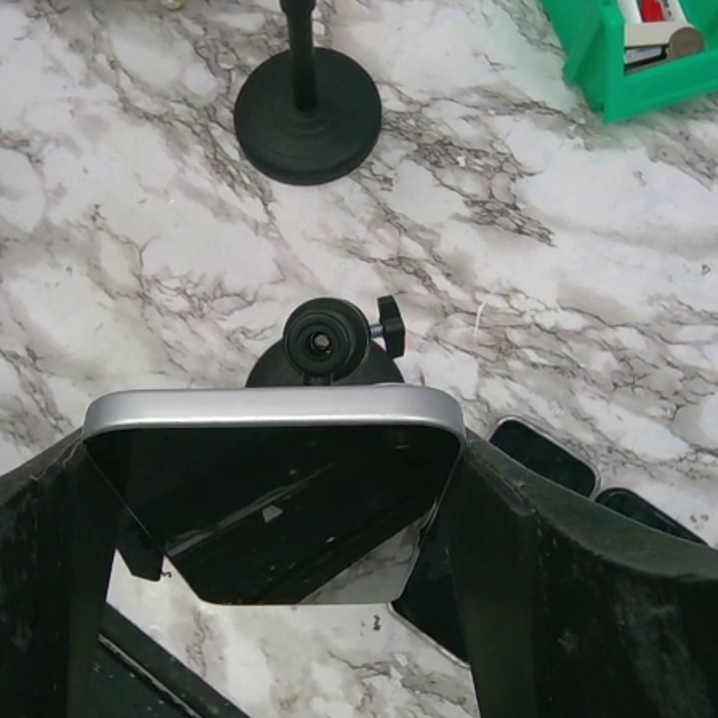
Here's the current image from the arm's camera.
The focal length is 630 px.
Query: Project the fingertip-to-stand at pixel (306, 109) vector onto the approach axis: how long is it? I need it in cm. Leave out the unit.
Result: 35.4
Query: In which direction and by how much should the end effector translate sideways to align with the phone at pixel (263, 491)? I need it in cm. Leave out the unit. Count right as positive.
Result: -0.2
Query: Quick one: lateral offset from the jaws to the stand at pixel (306, 109)? I need it in cm. Leave out the unit. Use signs: + is right.
Result: 1.1
